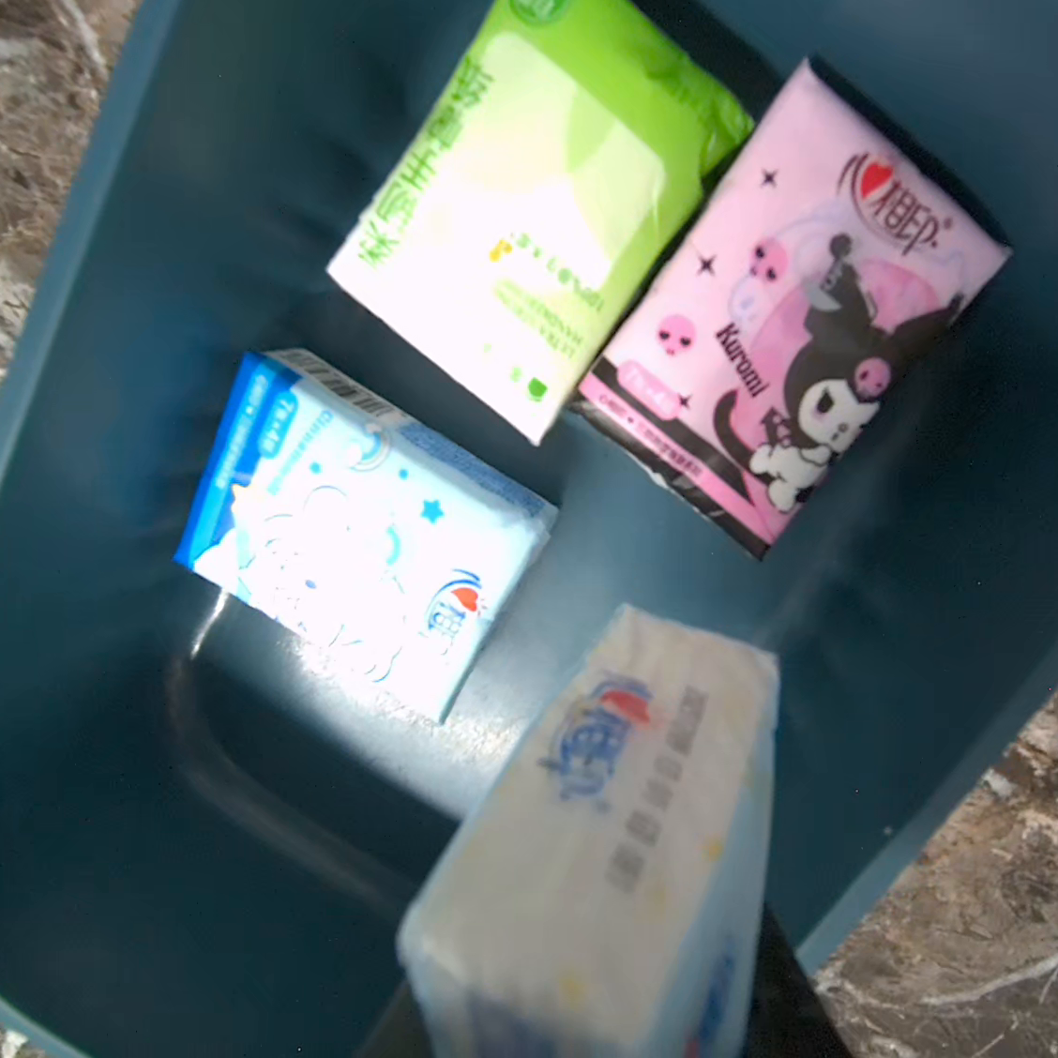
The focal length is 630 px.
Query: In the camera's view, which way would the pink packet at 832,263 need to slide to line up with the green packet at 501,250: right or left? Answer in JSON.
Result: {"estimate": "left"}
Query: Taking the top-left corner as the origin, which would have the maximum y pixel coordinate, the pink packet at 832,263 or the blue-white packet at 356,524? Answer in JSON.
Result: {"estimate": "the blue-white packet"}
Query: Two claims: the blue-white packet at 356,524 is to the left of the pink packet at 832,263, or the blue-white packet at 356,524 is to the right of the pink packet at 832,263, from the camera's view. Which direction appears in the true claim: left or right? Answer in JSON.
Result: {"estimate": "left"}
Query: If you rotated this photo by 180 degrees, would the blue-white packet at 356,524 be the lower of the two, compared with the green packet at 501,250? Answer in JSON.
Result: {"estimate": "no"}
